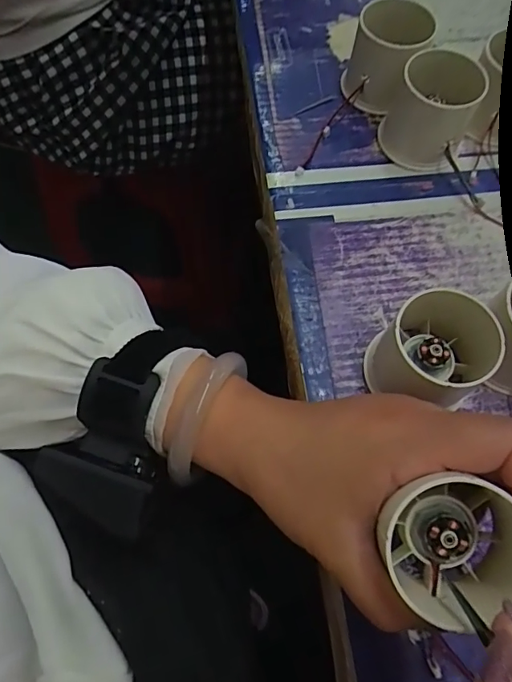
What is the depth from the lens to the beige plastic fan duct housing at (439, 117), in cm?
32.1
